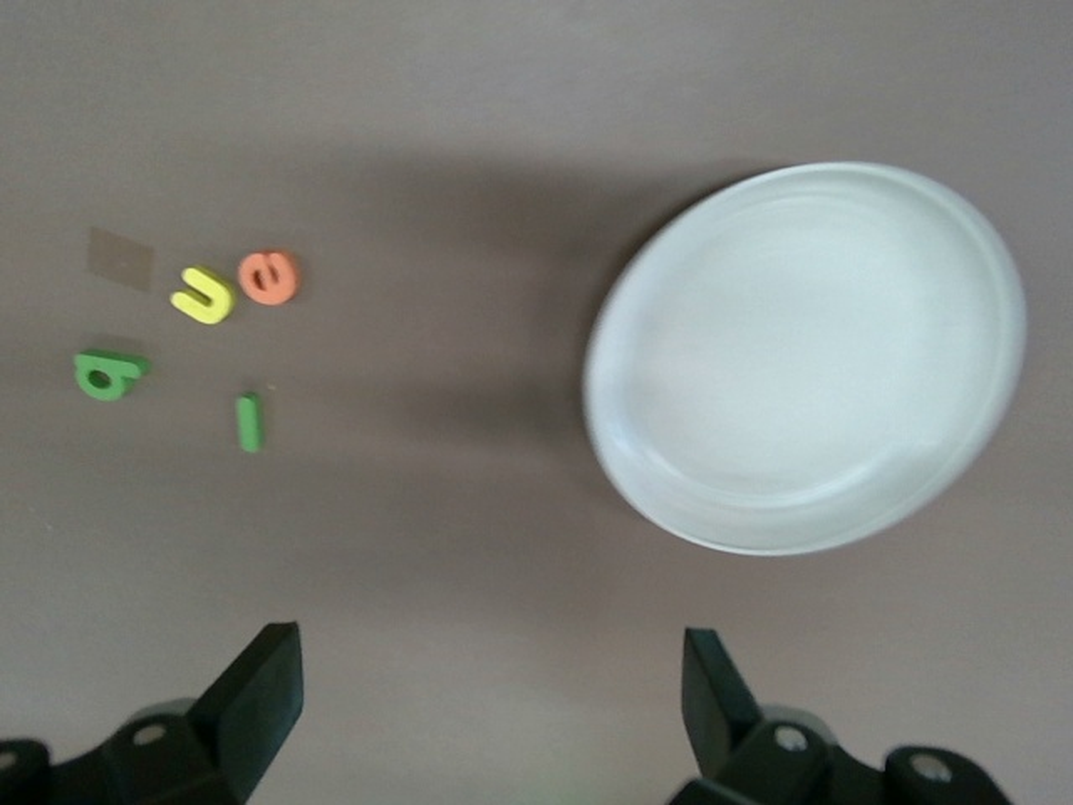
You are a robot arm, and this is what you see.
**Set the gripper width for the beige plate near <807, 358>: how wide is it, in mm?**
200 millimeters

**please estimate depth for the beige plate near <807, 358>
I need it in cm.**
31.9 centimeters

